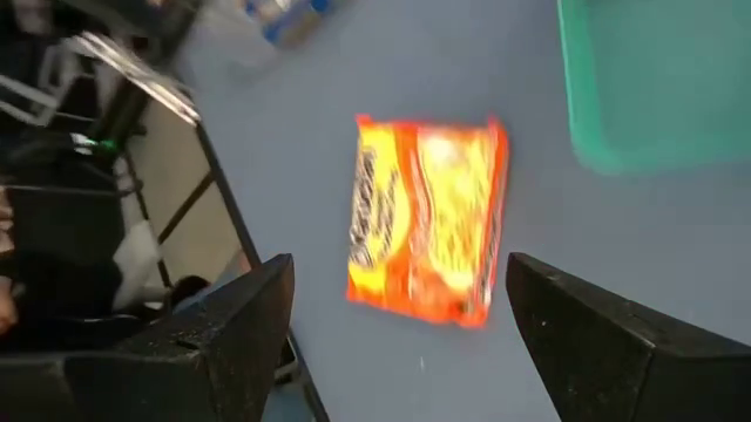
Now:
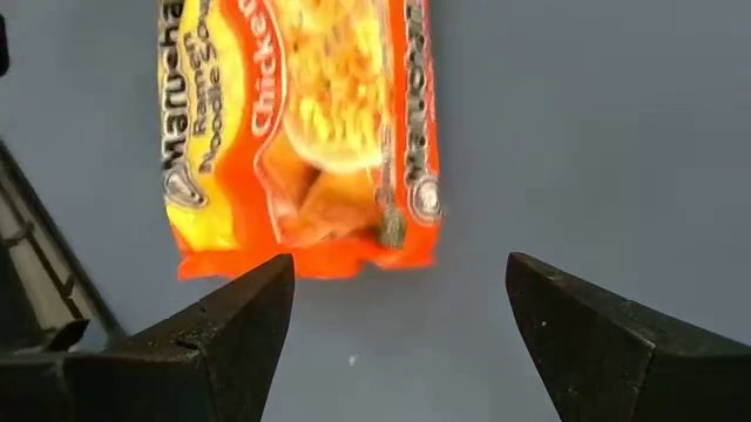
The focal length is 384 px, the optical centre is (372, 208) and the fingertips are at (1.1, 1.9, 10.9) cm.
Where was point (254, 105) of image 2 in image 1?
[409, 234]
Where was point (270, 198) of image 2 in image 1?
[411, 278]
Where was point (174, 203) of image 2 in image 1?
[354, 264]
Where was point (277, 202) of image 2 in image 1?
[414, 281]
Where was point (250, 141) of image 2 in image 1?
[404, 250]
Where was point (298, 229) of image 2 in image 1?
[422, 296]
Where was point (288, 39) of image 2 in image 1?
[437, 213]
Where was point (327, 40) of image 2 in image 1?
[453, 221]
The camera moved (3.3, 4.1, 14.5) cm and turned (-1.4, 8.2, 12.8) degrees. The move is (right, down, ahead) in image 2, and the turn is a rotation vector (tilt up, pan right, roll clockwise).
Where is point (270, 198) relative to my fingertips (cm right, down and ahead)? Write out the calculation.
Match in image 1: (411, 278)
Lens distortion: small
Without the rotation = (411, 278) rotated by (1.4, -8.2, -12.8) degrees = (370, 264)
Disparity in x = 370 - 270 = 100 px
Pixels from centre = 370 - 372 = -2 px
Depth = (focal length * move right - pixels from centre * move ahead) / disparity = (384 * 3.3 - (-2) * 14.5) / 100 = (1267.2 - (-29)) / 100 = 1296.2 / 100 = 13.0 cm
Right of the camera = (x - centre x) * depth / focal length = (270 - 372) * 13.0 / 384 = -3.5 cm
Down from the camera = (y - centre y) * depth / focal length = (198 - 208) * 13.0 / 384 = -0.3 cm
Offset = (right, down, depth) - fingertips = (-3.5, -0.3, 13.0) - (1.1, 1.9, 10.9) = (-4.6, -2.2, 2.1) cm
Between the fingers? no
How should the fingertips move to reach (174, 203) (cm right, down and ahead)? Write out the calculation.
Match in image 1: (354, 264)
Lens distortion: small
Without the rotation = (354, 264) rotated by (1.4, -8.2, -12.8) degrees = (311, 264)
Disparity in x = 311 - 174 = 137 px
Pixels from centre = 311 - 372 = -61 px
Depth = (focal length * move right - pixels from centre * move ahead) / disparity = (384 * 3.3 - (-61) * 14.5) / 137 = (1267.2 - (-884.5)) / 137 = 2151.7 / 137 = 15.7 cm
Right of the camera = (x - centre x) * depth / focal length = (174 - 372) * 15.7 / 384 = -8.1 cm
Down from the camera = (y - centre y) * depth / focal length = (203 - 208) * 15.7 / 384 = -0.2 cm
Offset = (right, down, depth) - fingertips = (-8.1, -0.2, 15.7) - (1.1, 1.9, 10.9) = (-9.2, -2.1, 4.8) cm
Between the fingers? no
